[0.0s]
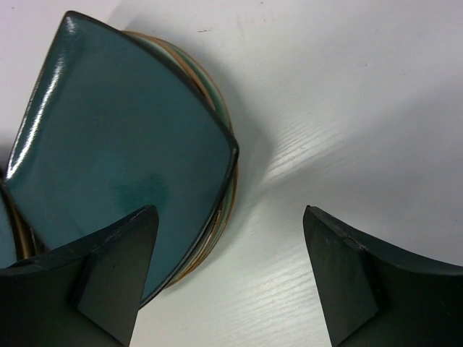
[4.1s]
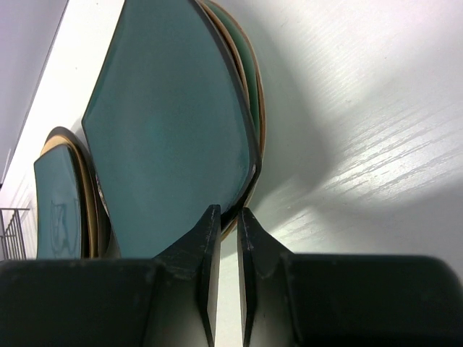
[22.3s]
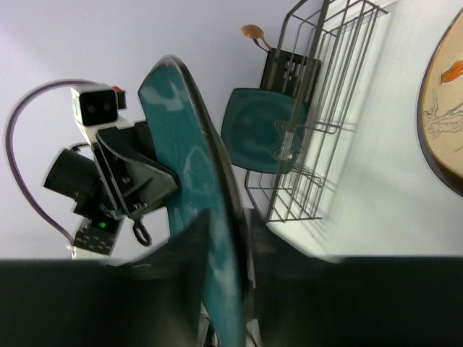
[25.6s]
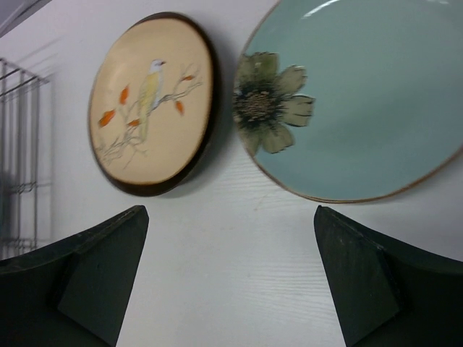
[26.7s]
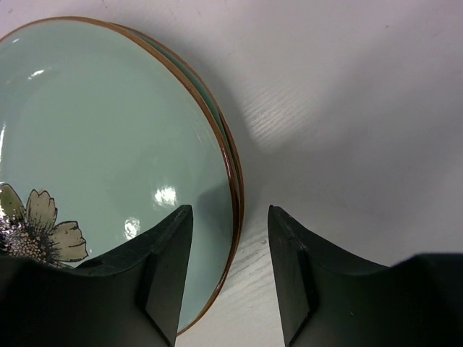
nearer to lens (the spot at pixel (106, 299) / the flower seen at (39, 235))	The spot at pixel (106, 299)
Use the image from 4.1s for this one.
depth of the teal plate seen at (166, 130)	0.199 metres
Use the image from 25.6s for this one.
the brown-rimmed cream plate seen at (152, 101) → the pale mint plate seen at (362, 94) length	0.235 metres
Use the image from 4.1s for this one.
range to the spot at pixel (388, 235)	0.134 metres
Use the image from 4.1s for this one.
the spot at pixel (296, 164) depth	0.166 metres
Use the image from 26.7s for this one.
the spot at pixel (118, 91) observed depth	0.158 metres
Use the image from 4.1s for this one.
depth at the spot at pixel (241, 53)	0.156 metres
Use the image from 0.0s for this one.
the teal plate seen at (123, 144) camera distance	0.202 metres
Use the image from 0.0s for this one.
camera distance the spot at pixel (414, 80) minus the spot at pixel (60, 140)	-0.068 metres
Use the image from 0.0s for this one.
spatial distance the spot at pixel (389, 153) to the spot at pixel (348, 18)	0.083 metres
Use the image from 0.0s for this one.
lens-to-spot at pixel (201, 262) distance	0.222 metres
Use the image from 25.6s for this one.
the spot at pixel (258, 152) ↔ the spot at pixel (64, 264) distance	0.203 metres
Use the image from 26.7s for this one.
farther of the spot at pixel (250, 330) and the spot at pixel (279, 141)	The spot at pixel (250, 330)
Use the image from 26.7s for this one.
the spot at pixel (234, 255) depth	0.163 metres
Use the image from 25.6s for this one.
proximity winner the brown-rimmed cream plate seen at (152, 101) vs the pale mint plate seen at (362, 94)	The pale mint plate
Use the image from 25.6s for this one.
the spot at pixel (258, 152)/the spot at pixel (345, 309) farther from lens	The spot at pixel (258, 152)
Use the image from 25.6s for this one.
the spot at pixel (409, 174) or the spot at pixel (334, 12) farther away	The spot at pixel (334, 12)
